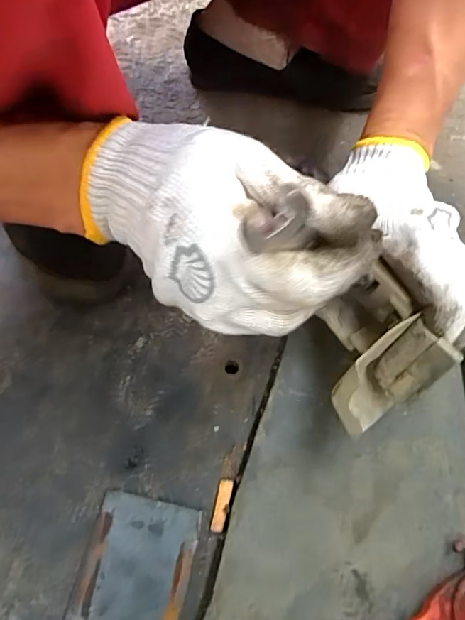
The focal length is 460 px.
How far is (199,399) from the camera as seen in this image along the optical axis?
1.234 ft

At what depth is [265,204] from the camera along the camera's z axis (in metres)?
0.21

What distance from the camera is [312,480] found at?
337 millimetres

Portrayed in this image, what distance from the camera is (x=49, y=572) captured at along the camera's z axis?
319 mm

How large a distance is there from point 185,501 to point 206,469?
0.087ft

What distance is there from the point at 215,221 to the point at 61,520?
0.26 m

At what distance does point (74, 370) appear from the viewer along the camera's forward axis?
38.4 cm

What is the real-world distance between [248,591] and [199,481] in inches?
3.07

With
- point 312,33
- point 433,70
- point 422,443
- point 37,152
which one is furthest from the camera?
point 312,33

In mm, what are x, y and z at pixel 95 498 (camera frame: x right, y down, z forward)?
(-99, 135, 341)

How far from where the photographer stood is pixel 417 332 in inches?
11.51

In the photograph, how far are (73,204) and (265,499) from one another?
0.23 metres

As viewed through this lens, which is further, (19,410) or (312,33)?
(312,33)

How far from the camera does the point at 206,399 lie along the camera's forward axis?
37.6 centimetres

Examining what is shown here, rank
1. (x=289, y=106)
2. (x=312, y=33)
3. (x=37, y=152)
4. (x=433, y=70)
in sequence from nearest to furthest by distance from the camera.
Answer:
(x=37, y=152) → (x=433, y=70) → (x=312, y=33) → (x=289, y=106)

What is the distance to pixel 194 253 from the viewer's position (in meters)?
0.21

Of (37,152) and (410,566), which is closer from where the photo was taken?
(37,152)

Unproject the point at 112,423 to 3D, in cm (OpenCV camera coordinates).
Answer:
(-9.4, 8.8, 36.6)

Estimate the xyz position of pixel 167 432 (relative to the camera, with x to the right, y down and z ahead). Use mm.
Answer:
(-51, 95, 364)

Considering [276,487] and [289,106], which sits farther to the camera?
[289,106]

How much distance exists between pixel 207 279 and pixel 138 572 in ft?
0.71

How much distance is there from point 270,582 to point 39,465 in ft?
0.60

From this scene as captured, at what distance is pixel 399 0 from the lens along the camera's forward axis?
0.31 meters
